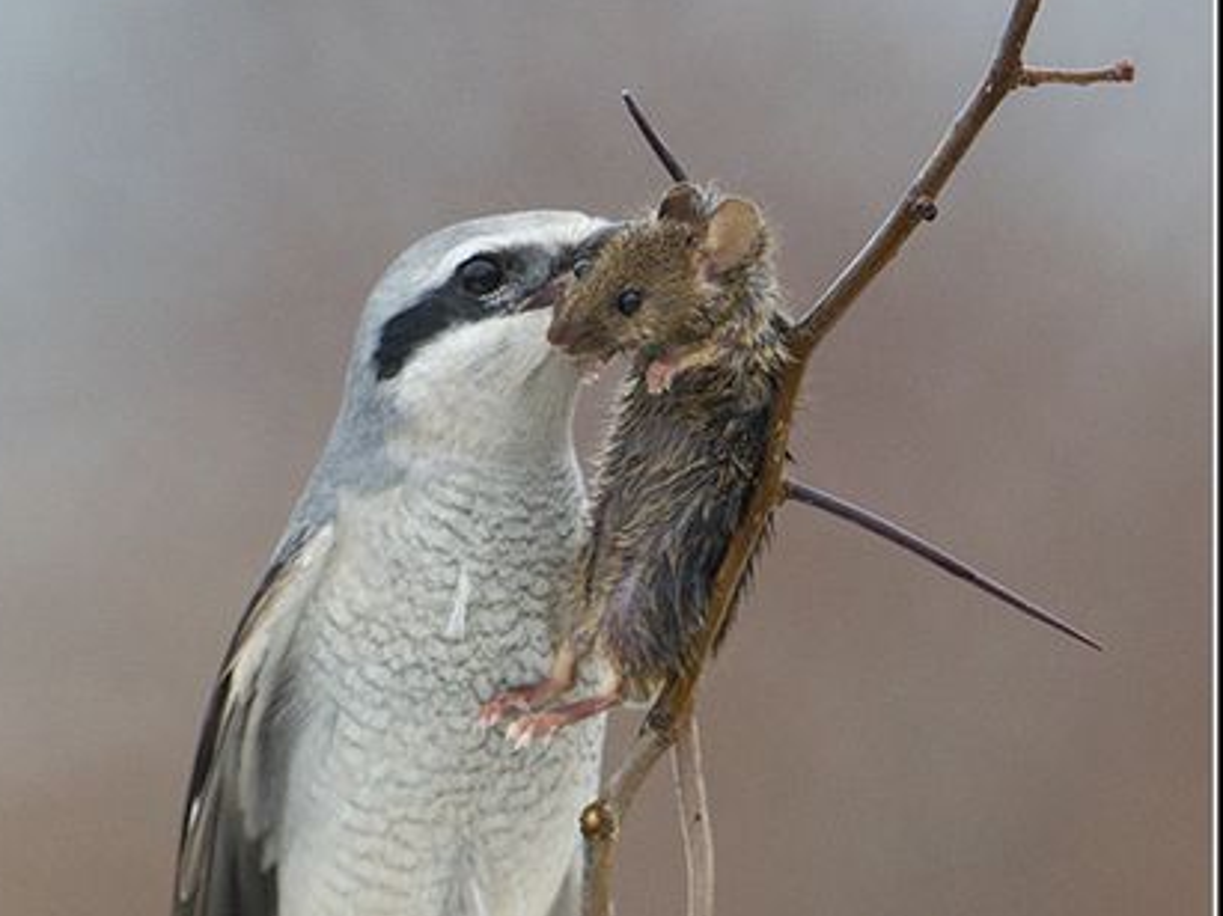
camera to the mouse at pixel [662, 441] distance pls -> The mouse at pixel [662, 441] sits about 556 mm away.
